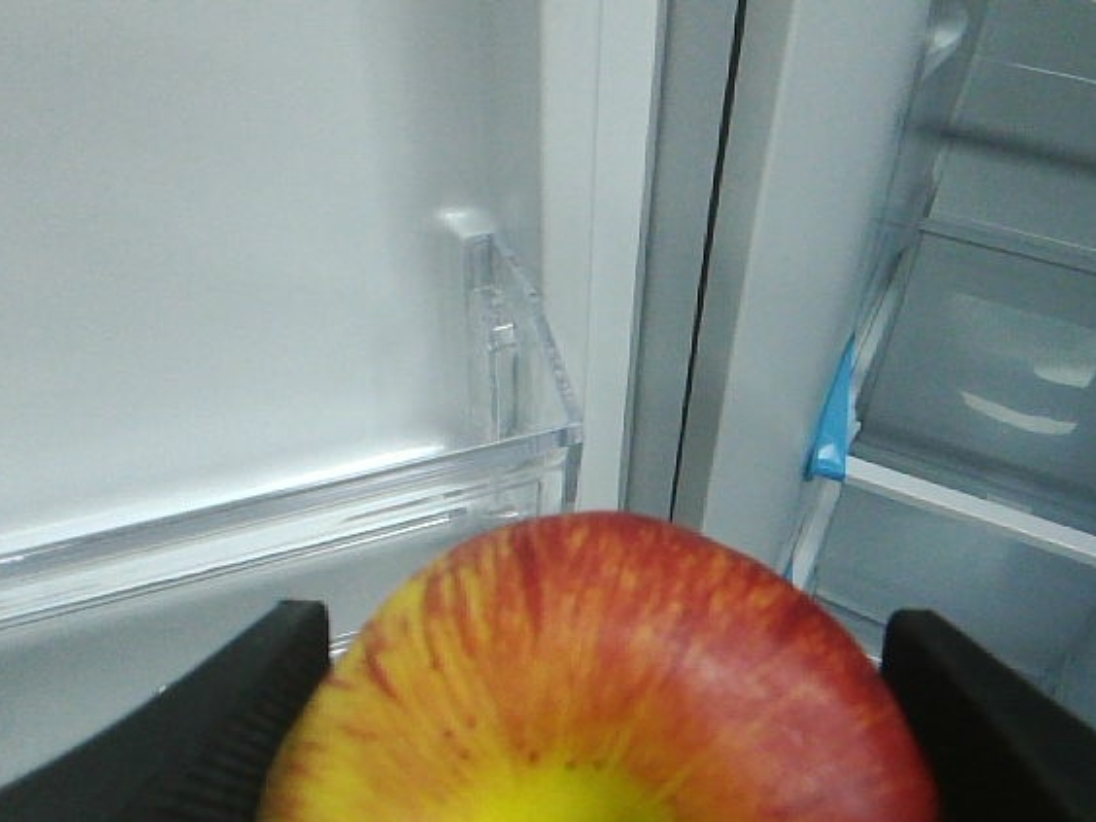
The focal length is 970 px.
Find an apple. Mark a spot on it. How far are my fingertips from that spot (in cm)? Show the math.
Where the fingertips would meet: at (610, 673), depth: about 12.0 cm
Apple: at (605, 749), depth: about 8.8 cm
Ahead = object depth - fingertip depth = 8.8 - 12.0 = -3.2 cm
Right of the fingertips: about 0.0 cm
Down from the fingertips: about -0.1 cm
Total distance = sqrt(ahead^2 + right^2 + down^2) = sqrt((-3.2)^2 + 0.0^2 + (-0.1)^2) = 3.2 cm
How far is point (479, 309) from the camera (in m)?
0.273
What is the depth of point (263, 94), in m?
0.217
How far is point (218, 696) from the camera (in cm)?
9.2
